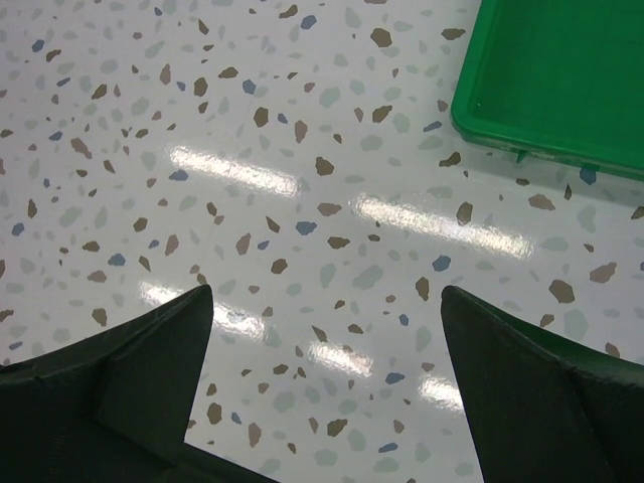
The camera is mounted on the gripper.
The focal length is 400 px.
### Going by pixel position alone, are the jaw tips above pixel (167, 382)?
Yes.

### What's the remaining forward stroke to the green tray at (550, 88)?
That'd be 9.0in.

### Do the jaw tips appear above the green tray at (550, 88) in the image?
No.

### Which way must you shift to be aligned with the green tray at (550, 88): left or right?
Pretty sure it's right.

